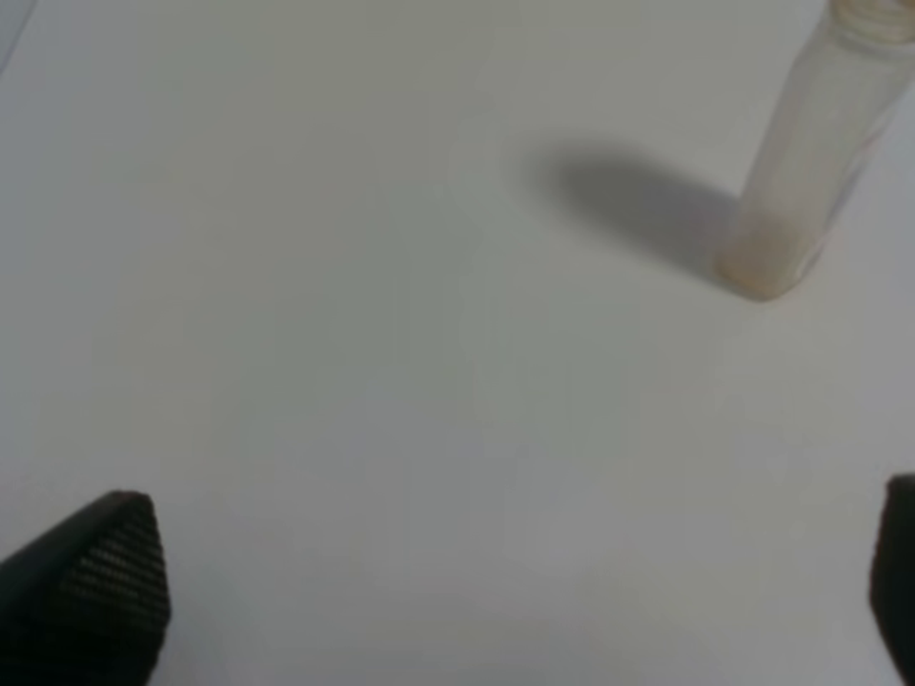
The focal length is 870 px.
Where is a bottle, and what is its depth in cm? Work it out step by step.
Position in the image: (808, 157)
Opposite edges: (772, 115), (864, 165)
Size in pixels = sqrt((864 - 772)^2 + (165 - 115)^2) = 105 px
Real size: about 4.1 cm
Depth = focal length * real size / size in pixels = 870 * 4.1 / 105 = 34.0 cm
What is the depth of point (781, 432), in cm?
34.5
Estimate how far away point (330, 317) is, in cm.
38.0
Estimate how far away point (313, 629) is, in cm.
29.1
